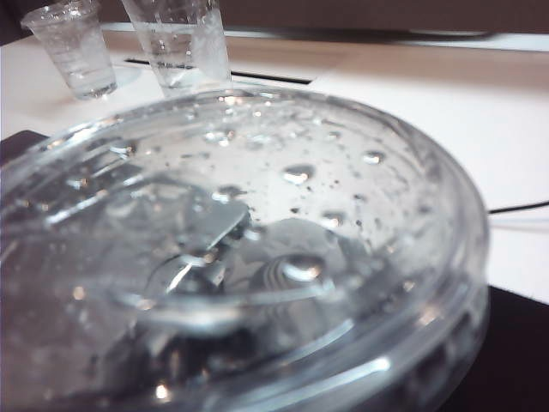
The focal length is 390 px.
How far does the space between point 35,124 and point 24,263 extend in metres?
0.308

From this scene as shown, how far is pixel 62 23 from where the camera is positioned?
18.25 inches

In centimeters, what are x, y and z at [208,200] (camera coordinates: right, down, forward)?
(-5.3, -0.3, 29.4)

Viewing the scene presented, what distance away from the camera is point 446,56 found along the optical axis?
0.458 meters

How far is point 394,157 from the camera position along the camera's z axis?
309mm

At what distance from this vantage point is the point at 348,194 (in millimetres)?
283

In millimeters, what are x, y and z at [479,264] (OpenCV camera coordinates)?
(110, 33, 216)

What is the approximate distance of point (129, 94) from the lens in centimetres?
52.3

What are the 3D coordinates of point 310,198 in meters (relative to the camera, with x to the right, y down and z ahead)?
(0.023, -0.004, 0.286)

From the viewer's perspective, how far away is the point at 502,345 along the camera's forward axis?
171mm

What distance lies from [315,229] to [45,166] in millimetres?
242

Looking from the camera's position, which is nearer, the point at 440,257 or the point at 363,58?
the point at 440,257

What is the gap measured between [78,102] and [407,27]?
1.428ft

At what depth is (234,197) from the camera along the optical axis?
0.969ft

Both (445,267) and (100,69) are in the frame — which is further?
(100,69)

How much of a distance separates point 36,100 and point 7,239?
382mm

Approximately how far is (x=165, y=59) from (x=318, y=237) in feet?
0.707

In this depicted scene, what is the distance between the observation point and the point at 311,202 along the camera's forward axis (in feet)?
0.924

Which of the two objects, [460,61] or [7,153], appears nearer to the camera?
[7,153]

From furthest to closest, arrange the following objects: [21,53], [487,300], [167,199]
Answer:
[21,53]
[167,199]
[487,300]

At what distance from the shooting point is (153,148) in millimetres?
361

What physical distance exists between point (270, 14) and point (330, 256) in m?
0.464

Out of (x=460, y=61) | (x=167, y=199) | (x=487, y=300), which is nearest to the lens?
(x=487, y=300)
